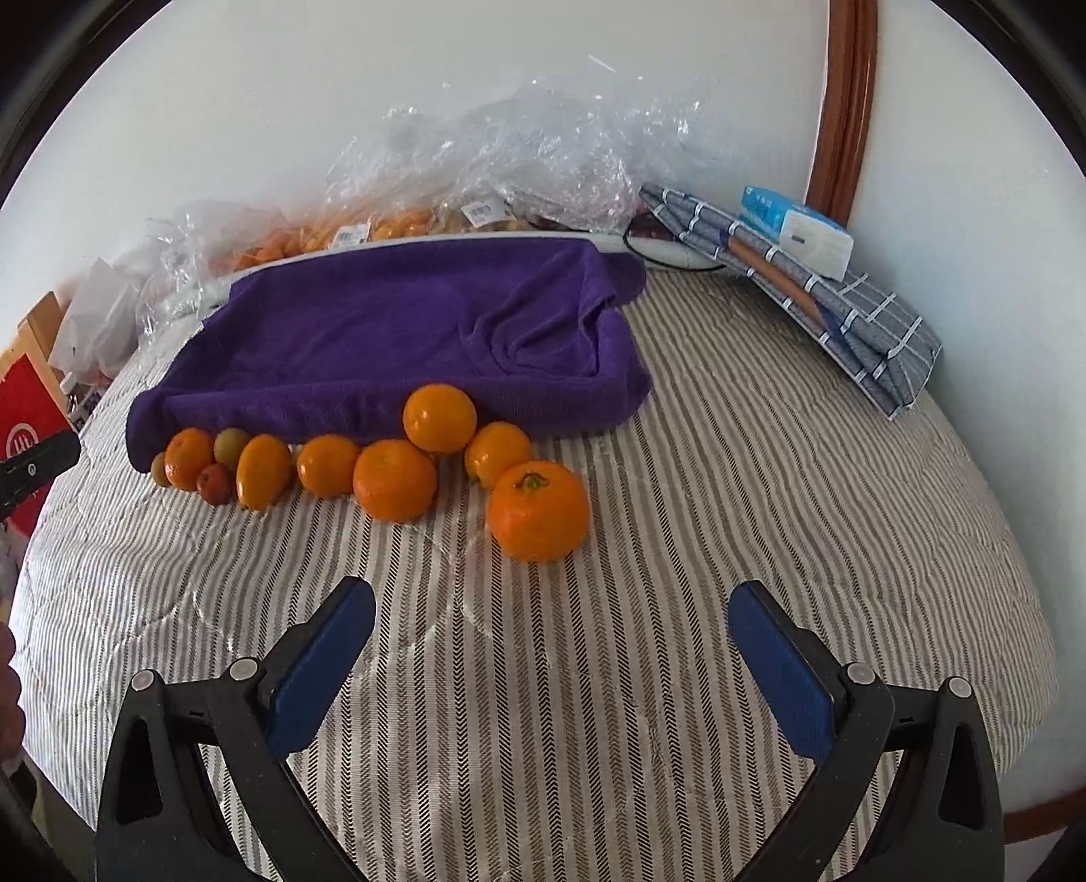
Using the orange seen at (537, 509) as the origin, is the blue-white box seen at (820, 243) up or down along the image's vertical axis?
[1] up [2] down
1
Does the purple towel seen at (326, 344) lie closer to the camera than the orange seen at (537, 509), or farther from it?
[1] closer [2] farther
2
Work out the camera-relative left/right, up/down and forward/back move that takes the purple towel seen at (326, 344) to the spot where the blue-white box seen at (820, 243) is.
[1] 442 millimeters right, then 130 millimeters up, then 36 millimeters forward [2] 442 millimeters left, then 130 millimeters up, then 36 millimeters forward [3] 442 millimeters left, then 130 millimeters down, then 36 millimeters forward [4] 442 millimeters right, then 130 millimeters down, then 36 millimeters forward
1
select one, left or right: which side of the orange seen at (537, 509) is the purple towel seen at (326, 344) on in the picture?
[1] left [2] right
1
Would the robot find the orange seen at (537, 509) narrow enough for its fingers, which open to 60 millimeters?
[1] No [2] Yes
2
